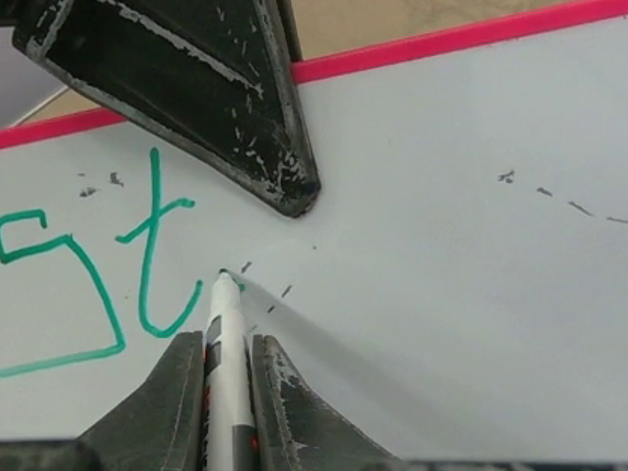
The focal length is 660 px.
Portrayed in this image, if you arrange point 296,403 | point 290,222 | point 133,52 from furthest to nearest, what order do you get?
point 290,222, point 133,52, point 296,403

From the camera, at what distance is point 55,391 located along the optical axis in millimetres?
205

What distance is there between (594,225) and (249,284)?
0.093 meters

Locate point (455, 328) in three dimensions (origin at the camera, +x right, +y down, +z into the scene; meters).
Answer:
(0.038, 0.026, 0.185)

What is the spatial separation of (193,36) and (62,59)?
0.111 ft

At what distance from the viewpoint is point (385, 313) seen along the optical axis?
0.187 meters

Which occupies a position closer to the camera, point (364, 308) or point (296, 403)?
point (296, 403)

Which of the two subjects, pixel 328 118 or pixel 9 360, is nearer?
pixel 328 118

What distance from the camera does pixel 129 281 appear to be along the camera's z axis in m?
0.195

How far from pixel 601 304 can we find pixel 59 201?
15.6cm

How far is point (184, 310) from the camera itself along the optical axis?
0.194 metres

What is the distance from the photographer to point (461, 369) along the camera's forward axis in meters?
0.187

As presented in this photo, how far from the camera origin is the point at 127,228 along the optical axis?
0.192 m

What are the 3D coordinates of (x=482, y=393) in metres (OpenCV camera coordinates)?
(0.046, 0.044, 0.187)

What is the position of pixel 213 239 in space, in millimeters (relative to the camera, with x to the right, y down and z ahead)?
(-30, 1, 189)

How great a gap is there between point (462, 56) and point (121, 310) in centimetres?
12.1

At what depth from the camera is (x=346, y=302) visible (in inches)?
7.39

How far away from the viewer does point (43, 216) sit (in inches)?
7.66

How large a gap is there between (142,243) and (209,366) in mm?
76

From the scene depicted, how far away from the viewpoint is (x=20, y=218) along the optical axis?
0.196 meters

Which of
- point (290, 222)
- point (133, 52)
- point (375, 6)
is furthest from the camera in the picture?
point (375, 6)

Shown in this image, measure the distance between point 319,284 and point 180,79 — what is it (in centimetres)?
6.8

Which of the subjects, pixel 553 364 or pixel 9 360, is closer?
pixel 553 364
